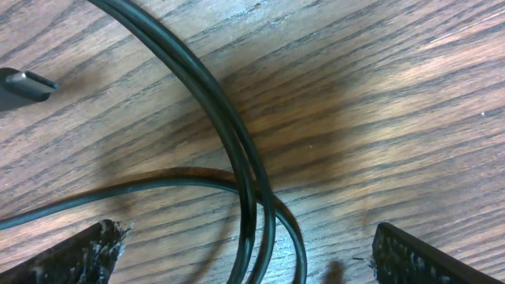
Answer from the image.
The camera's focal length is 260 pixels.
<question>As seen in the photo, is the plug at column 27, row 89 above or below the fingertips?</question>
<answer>Above.</answer>
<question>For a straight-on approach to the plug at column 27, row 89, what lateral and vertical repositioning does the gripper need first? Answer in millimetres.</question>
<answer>70 mm left / 53 mm up.</answer>
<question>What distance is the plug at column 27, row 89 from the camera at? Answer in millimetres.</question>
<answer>80 mm.</answer>
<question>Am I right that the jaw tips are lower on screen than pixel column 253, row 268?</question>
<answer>No.</answer>
